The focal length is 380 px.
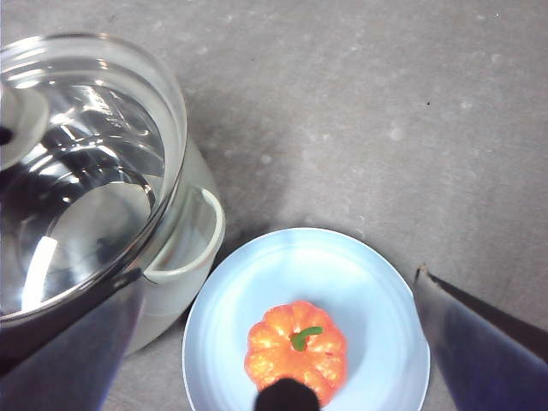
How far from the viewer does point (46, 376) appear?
81 millimetres

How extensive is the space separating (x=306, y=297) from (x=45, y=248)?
9.78 inches

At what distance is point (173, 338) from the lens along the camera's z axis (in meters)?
0.35

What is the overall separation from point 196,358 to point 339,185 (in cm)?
21.5

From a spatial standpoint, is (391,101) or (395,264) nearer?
(395,264)

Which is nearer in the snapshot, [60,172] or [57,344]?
[57,344]

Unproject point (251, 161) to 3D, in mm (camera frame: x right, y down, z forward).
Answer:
(-33, -48, 428)

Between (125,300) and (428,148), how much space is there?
1.226 ft

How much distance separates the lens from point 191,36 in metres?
0.53

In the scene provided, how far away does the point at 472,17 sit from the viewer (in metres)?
0.49

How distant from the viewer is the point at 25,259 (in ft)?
1.15

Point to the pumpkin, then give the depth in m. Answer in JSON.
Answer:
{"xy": [295, 353], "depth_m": 0.283}

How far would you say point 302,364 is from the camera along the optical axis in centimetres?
27.8

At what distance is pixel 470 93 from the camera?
43.9cm

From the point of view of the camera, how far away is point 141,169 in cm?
38.9

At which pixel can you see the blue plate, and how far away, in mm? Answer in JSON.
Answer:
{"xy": [377, 300], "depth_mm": 344}

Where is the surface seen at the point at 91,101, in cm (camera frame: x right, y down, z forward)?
(-16.9, -9.2, 34.5)

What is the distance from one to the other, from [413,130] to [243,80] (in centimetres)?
21.4

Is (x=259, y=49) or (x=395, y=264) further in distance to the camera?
(x=259, y=49)
